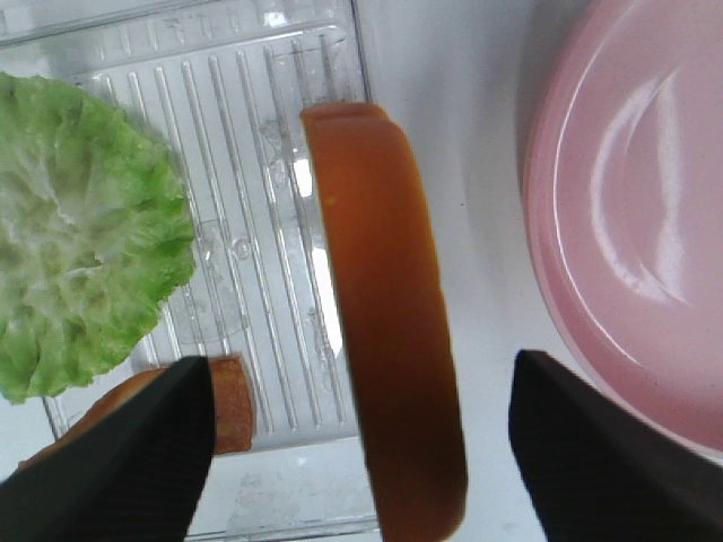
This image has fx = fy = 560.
<question>Which image direction, right or left, takes a centred tool away from the lettuce leaf?
a) right
b) left</question>
<answer>a</answer>
<question>Stitching this image onto the right end of a panorama, would the lettuce leaf sit nearer the stitch line than the far edge?
a) yes
b) no</question>
<answer>a</answer>
